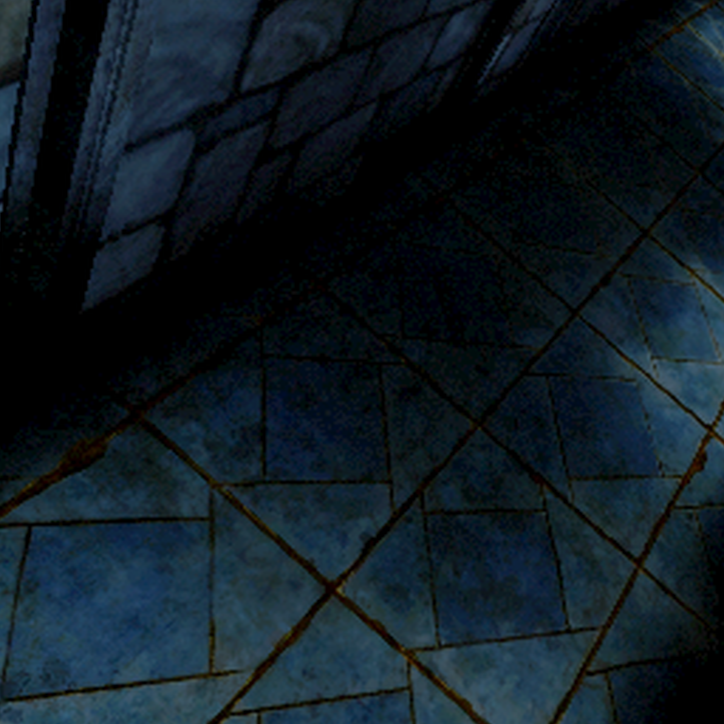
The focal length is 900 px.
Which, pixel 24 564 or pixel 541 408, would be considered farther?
pixel 541 408

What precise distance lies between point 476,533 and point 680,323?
2.22 meters

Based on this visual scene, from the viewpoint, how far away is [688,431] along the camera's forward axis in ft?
16.3

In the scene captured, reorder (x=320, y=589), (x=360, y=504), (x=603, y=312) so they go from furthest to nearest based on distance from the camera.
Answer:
(x=603, y=312) → (x=360, y=504) → (x=320, y=589)

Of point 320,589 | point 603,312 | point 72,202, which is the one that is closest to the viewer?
point 72,202

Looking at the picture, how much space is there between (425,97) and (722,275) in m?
2.54

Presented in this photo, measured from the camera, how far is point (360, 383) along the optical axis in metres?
4.41

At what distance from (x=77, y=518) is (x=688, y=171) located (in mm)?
4914

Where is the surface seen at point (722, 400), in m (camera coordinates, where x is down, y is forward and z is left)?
(0.24, 5.21, -2.20)

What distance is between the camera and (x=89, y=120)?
2838mm

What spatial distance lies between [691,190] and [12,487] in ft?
15.9

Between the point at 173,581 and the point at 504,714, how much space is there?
4.56 ft

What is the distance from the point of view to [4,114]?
2.50 m

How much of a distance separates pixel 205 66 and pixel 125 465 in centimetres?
161

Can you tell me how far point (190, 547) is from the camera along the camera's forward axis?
3.74 m

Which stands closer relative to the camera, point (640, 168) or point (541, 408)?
point (541, 408)

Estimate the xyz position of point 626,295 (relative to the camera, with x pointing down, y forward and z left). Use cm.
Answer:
(-42, 543, -167)

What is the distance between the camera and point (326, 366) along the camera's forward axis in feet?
14.4

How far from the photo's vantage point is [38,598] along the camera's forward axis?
11.4 ft

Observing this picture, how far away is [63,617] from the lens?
11.4ft

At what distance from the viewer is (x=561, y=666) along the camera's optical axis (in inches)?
155

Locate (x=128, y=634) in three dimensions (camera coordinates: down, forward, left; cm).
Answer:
(93, 351, 74)

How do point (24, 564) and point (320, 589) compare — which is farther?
point (320, 589)
